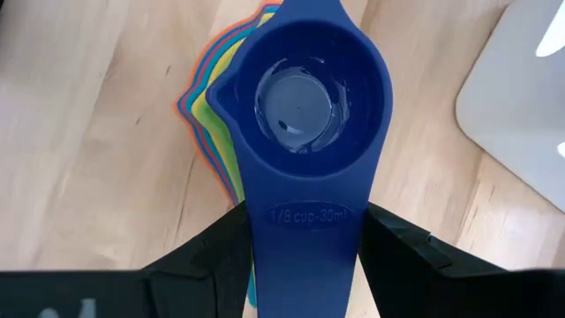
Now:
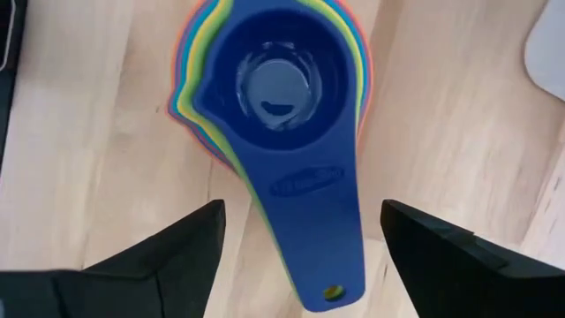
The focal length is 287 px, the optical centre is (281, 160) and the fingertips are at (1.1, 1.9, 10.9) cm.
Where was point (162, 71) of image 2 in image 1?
[148, 84]
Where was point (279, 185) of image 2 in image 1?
[276, 213]
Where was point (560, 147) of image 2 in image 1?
[477, 183]
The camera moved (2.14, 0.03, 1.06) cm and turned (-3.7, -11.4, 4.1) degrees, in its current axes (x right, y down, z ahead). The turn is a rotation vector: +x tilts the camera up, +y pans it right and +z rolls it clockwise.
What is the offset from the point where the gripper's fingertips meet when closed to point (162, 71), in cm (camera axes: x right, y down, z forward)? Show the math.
In image 1: (148, 84)
Lens distortion: small
With the camera's turn undone = (148, 84) rotated by (3.7, 11.4, -4.1) degrees = (205, 77)
Shift in x = 205 - 162 = 43 px
Pixels from centre = 205 - 281 = -76 px
Depth = (focal length * move right - pixels from centre * move ahead) / shift = (287 * 2.14 - (-76) * 1.06) / 43 = (614.18 - (-80.56)) / 43 = 694.74 / 43 = 16.2 cm
Right of the camera = (x - centre x) * depth / focal length = (162 - 281) * 16.2 / 287 = -6.7 cm
Down from the camera = (y - centre y) * depth / focal length = (71 - 160) * 16.2 / 287 = -5.0 cm
Offset = (right, down, depth) - fingertips = (-6.7, -5.0, 16.2) - (1.1, 1.9, 10.9) = (-7.8, -6.9, 5.3) cm
Would closing now pinch that exact spot? no
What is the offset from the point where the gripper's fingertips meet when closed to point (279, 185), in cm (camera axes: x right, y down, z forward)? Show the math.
In image 1: (276, 213)
Lens distortion: small
With the camera's turn undone = (276, 213) rotated by (3.7, 11.4, -4.1) degrees = (337, 193)
Shift in x = 337 - 279 = 58 px
Pixels from centre = 337 - 281 = 56 px
Depth = (focal length * move right - pixels from centre * move ahead) / shift = (287 * 2.14 - 56 * 1.06) / 58 = (614.18 - 59.36) / 58 = 554.82 / 58 = 9.6 cm
Right of the camera = (x - centre x) * depth / focal length = (279 - 281) * 9.6 / 287 = -0.1 cm
Down from the camera = (y - centre y) * depth / focal length = (185 - 160) * 9.6 / 287 = 0.8 cm
Offset = (right, down, depth) - fingertips = (-0.1, 0.8, 9.6) - (1.1, 1.9, 10.9) = (-1.2, -1.1, -1.3) cm
Would closing now pinch that exact spot? maybe
